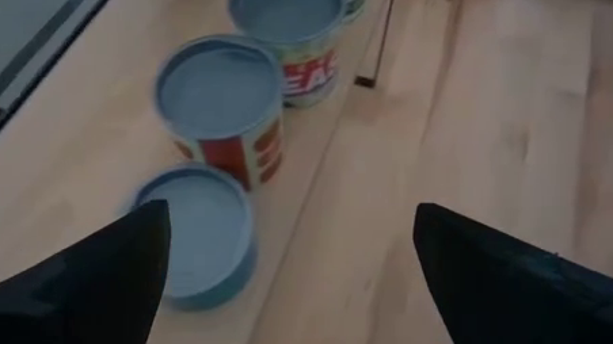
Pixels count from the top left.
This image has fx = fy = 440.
Input: Please report the distance between the lens and pixel (532, 127). Roughly is fine.
Output: 44 cm.
Input: the depth at pixel (132, 179)? Roughly is fine.
Output: 24 cm.
Input: Which sits further from the lens, pixel (145, 260) or pixel (594, 34)?
Output: Pixel (594, 34).
Input: how far is pixel (153, 69) from pixel (532, 127) in real life
Roughly is fine.
Output: 36 cm.
